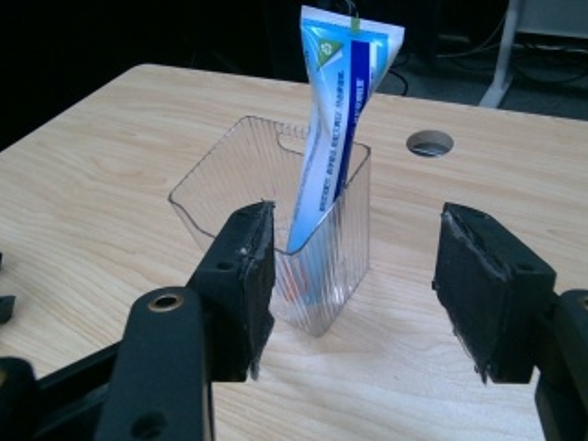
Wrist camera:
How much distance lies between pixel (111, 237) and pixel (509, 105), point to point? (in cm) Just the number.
155.0
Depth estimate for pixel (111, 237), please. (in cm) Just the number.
41.8
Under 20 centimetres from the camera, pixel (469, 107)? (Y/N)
N.
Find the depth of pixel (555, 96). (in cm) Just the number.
147.6
